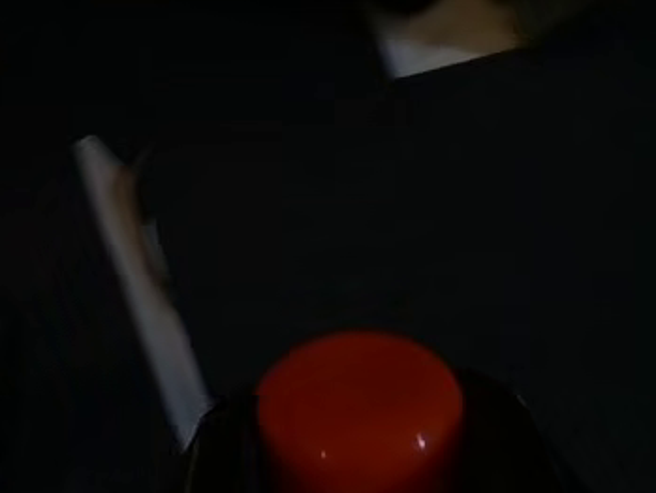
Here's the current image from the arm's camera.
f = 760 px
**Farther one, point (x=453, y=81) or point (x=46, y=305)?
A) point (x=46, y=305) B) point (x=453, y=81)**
B)

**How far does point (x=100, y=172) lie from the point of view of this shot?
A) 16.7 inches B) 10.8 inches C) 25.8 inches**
C)

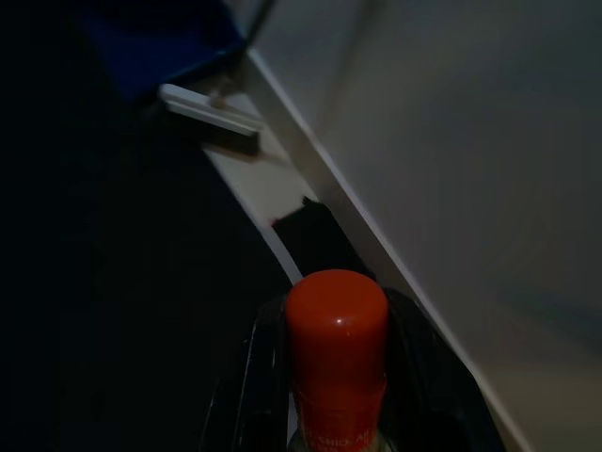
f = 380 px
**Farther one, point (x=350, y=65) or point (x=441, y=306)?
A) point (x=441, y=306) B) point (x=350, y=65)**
A)

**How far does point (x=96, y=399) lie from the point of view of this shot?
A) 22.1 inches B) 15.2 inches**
A)

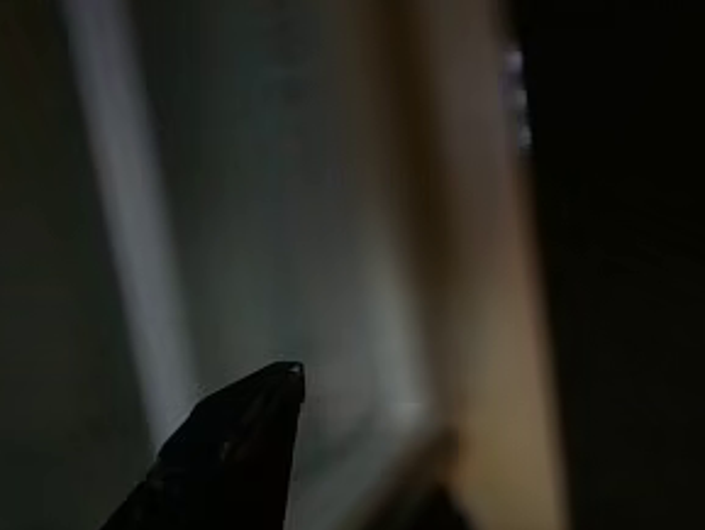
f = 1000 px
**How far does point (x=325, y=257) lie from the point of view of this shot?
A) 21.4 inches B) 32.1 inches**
A)

